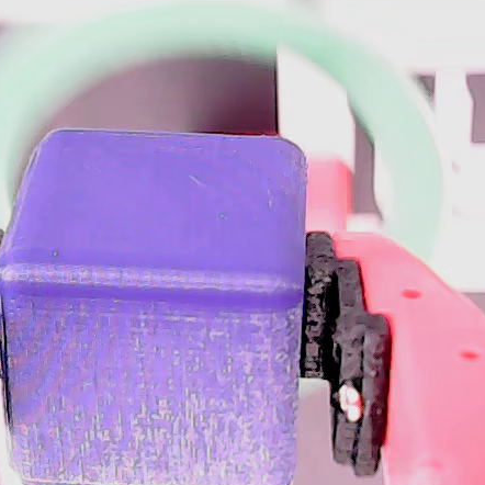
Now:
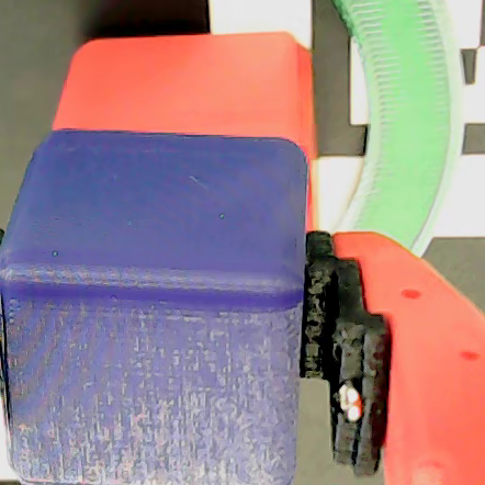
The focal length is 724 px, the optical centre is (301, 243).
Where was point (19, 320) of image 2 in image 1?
moved
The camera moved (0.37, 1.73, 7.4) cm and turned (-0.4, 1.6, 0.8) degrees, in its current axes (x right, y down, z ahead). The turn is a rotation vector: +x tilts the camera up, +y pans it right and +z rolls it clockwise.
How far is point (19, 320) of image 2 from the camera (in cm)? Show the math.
In image 1: it moved, so can't triangulate
Estimated depth ≈ 9.6 cm
